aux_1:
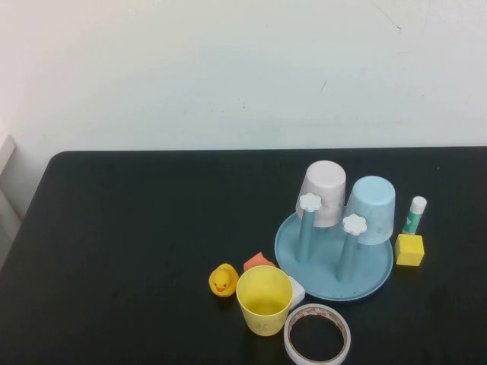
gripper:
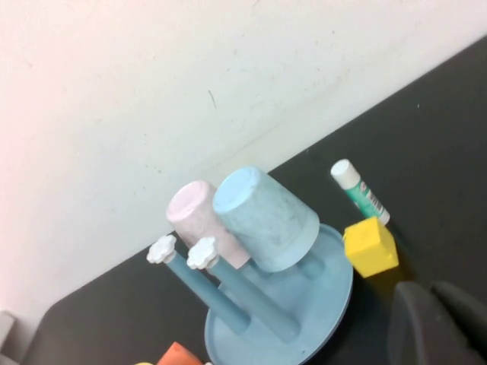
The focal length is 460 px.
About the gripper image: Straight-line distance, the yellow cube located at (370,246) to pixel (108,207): 387 millimetres.
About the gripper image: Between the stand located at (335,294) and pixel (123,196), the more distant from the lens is pixel (123,196).
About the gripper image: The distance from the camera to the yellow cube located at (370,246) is 357 millimetres.
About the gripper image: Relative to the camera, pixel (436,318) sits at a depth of 93 millimetres.
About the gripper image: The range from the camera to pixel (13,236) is 659 millimetres.
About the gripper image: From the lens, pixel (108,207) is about 625 millimetres away.
